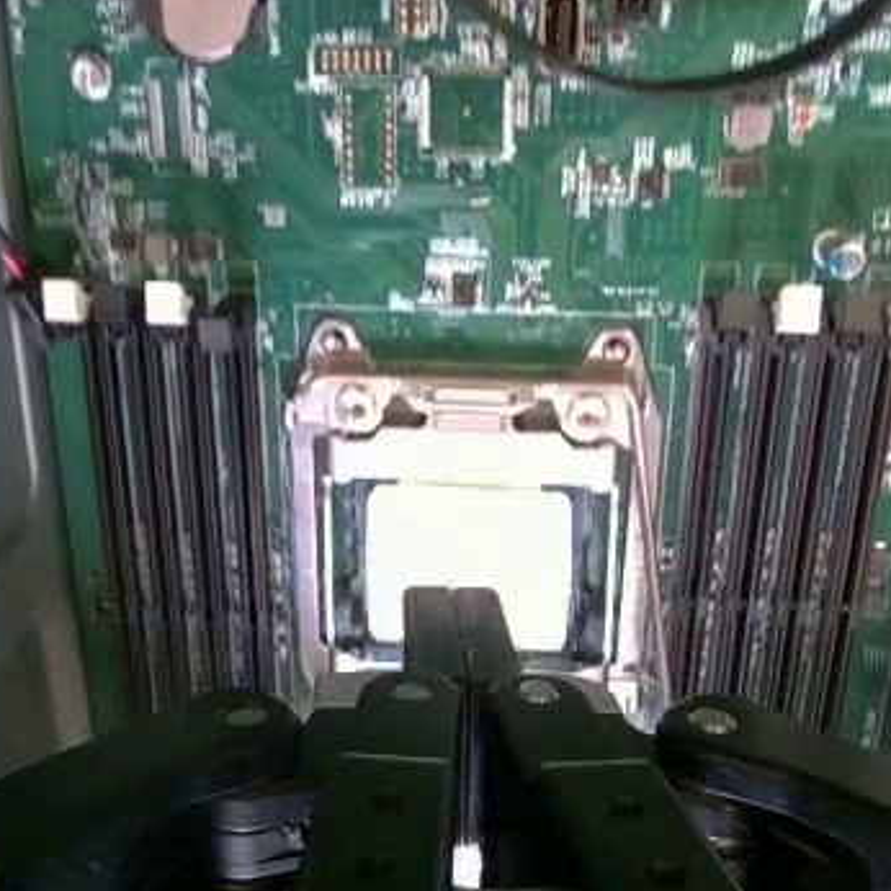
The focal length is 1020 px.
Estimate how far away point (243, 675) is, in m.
0.240
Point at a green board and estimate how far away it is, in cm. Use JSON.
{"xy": [379, 168], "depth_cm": 19.7}
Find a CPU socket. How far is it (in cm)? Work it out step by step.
Position in the image: (436, 475)
Endpoints: (291, 508), (651, 521)
Apparent span = √((651 - 291)² + (521 - 508)²) = 360 px
Real span ≈ 7.6 cm
Distance from the camera = focal length × real span / apparent span = 1020 × 7.6 / 360 = 21.5 cm
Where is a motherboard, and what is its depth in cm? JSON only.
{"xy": [791, 387], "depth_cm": 19.7}
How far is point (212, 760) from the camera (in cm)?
9.5
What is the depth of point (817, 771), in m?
0.093
